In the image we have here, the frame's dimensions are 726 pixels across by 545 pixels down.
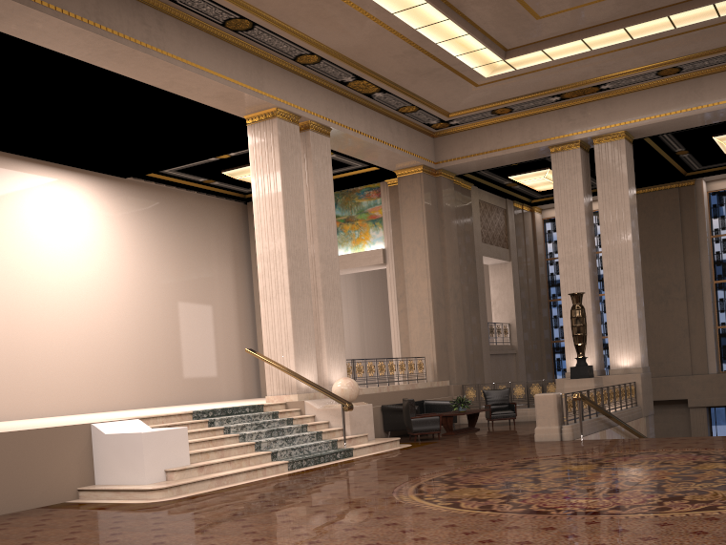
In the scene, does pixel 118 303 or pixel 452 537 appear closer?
pixel 452 537

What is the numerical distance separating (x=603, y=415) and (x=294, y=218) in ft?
22.7

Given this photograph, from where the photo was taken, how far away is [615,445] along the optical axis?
1242 centimetres

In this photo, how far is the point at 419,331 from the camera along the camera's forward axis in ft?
67.4

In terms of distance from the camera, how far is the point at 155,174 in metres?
20.7

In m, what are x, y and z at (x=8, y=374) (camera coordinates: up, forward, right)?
(-2.03, 16.79, -7.02)

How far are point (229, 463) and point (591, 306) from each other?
1043 centimetres

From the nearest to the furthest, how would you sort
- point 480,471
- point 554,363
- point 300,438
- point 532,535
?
point 532,535
point 480,471
point 300,438
point 554,363

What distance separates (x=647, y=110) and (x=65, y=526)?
1500cm

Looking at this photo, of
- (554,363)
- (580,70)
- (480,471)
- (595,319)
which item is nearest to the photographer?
(480,471)

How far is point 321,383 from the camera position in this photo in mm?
16321

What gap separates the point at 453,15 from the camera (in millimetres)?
14992

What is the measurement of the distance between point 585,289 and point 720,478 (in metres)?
11.1

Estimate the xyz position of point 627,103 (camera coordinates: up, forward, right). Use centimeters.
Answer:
(368, 1886, 581)

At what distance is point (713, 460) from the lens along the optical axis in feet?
32.2

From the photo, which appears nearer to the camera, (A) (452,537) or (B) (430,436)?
(A) (452,537)

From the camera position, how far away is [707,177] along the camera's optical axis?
2434 cm

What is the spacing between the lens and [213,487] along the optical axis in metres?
10.9

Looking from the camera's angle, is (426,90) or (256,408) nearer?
(256,408)

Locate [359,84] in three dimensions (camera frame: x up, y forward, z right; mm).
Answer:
(3758, 17620, -65)

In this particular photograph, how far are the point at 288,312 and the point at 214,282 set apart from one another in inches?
286

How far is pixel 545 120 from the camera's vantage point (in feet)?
65.1

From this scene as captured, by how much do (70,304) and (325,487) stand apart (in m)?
10.3
